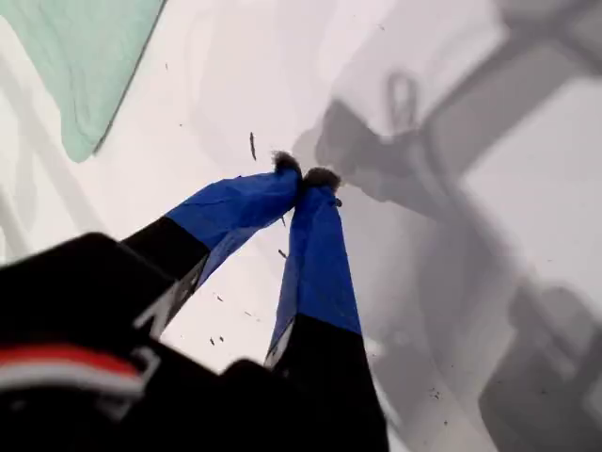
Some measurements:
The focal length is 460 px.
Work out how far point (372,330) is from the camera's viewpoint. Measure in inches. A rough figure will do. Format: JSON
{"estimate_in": 7}
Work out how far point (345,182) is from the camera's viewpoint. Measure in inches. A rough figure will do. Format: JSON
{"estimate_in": 7}
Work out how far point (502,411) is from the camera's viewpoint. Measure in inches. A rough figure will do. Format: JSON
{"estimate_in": 6}
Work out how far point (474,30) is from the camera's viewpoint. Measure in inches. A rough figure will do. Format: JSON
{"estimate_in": 5}
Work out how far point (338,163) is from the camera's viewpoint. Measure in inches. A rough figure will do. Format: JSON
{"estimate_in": 7}
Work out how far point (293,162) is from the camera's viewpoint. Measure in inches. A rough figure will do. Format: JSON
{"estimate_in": 7}
